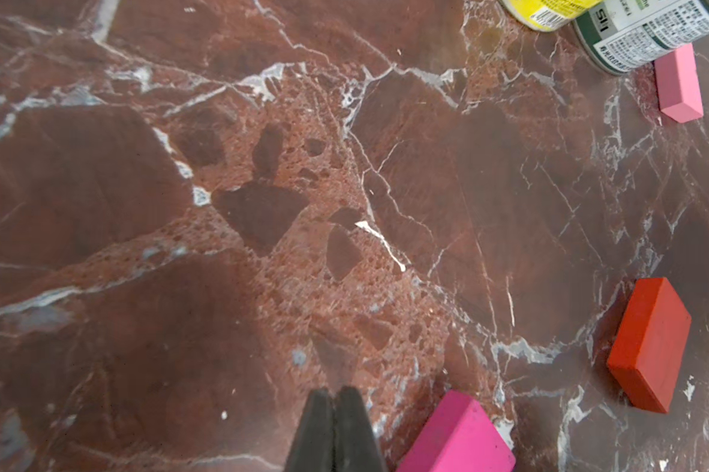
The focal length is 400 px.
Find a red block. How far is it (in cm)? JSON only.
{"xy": [644, 363], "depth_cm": 19.5}
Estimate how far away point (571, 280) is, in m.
0.21
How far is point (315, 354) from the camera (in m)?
0.14
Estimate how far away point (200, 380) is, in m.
0.12
